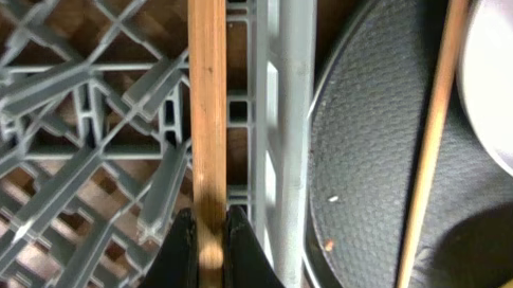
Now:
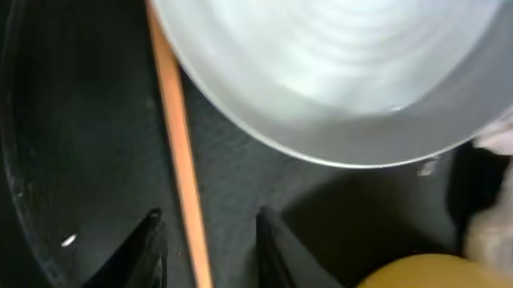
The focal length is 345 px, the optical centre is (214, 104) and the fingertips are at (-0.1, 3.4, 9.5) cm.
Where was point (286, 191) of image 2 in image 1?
[475, 206]
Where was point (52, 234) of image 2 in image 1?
[322, 188]
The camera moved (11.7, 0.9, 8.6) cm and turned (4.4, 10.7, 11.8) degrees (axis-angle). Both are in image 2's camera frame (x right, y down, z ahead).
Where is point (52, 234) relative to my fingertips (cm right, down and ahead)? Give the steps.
In image 1: (322, 188)
Lens distortion: small
Without the rotation = (322, 188) rotated by (-4.4, -10.7, -11.8) degrees = (273, 195)
Parallax in x = 273 - 52 = 221 px
Pixels from centre = 273 - 214 = 59 px
Depth = (focal length * move right - pixels from centre * move ahead) / parallax = (345 * 11.7 - 59 * 8.6) / 221 = (4036.5 - 507.4) / 221 = 3529.1 / 221 = 16.0 cm
Right of the camera = (x - centre x) * depth / focal length = (52 - 214) * 16.0 / 345 = -7.5 cm
Down from the camera = (y - centre y) * depth / focal length = (234 - 104) * 16.0 / 345 = 6.0 cm
Offset = (right, down, depth) - fingertips = (-7.5, 6.0, 16.0) - (-0.1, 3.4, 9.5) = (-7.4, 2.6, 6.5) cm
Between the fingers? no
